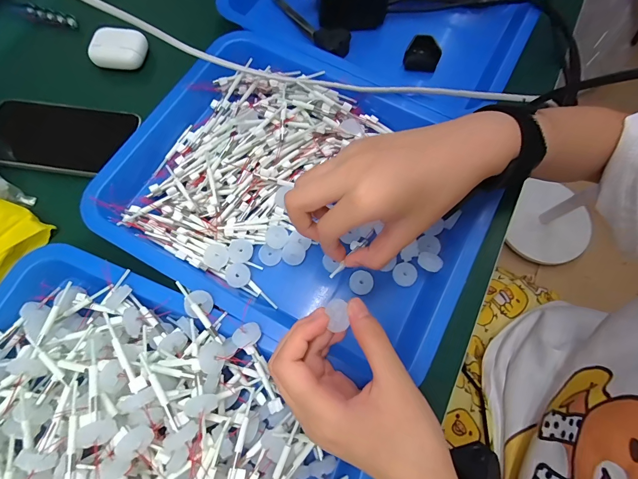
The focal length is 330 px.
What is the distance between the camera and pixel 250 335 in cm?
24.8

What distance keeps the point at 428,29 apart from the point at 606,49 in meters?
1.296

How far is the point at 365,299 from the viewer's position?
0.962 feet

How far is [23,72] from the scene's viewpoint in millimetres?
395

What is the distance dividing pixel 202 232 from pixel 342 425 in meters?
0.200

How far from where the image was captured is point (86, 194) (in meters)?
0.295

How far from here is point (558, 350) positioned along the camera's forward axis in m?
0.406

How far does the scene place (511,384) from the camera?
424mm

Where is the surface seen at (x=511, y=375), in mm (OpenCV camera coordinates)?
(251, 177, 431)

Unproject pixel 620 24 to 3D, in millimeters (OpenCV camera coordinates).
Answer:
(1053, -750, 1157)

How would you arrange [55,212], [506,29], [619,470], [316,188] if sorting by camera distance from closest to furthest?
[316,188] < [619,470] < [55,212] < [506,29]

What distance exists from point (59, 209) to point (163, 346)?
198 mm

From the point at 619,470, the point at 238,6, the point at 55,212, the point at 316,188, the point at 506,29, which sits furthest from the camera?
the point at 506,29

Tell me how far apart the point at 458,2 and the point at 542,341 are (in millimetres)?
442

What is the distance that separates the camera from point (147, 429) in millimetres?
206

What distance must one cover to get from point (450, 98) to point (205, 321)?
12.09 inches

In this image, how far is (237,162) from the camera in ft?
1.049

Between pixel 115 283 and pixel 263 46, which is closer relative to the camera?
pixel 115 283

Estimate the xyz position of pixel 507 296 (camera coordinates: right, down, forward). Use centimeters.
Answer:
(30.2, 9.2, 53.0)

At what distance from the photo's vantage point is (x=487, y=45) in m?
0.482

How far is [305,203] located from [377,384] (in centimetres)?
12.0

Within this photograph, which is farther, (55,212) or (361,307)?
(55,212)

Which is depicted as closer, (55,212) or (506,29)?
(55,212)
